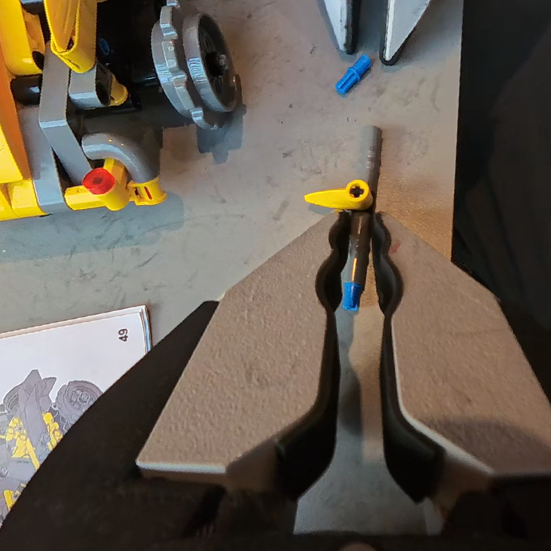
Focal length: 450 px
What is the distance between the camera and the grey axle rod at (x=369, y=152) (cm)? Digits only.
15.3
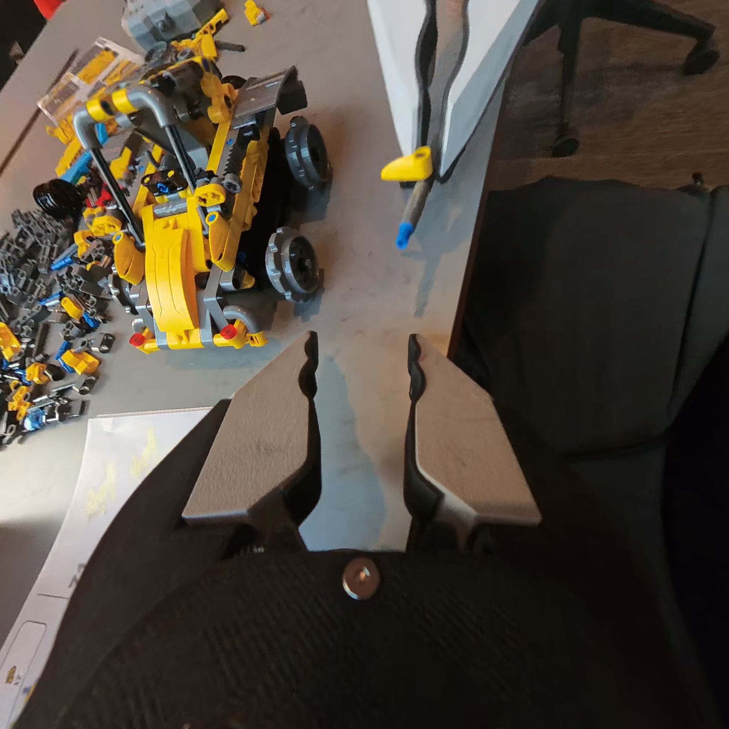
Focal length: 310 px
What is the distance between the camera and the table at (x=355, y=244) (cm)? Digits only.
18.8
